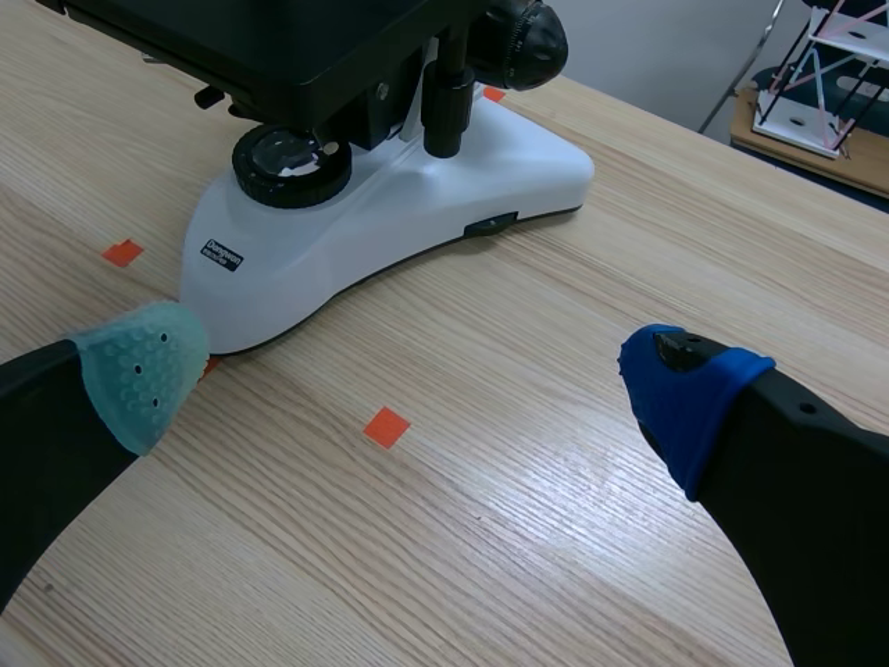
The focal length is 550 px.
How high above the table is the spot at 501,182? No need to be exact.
0.05 metres
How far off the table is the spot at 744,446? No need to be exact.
0.21 metres
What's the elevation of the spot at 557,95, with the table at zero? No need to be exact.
0.00 metres
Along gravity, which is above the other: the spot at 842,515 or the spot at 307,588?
the spot at 842,515
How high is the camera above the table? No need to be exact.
0.29 metres
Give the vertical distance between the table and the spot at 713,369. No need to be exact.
0.21 metres
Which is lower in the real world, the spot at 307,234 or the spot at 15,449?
the spot at 307,234
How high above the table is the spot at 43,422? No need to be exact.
0.21 metres
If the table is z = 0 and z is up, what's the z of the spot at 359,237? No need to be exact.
0.05 metres
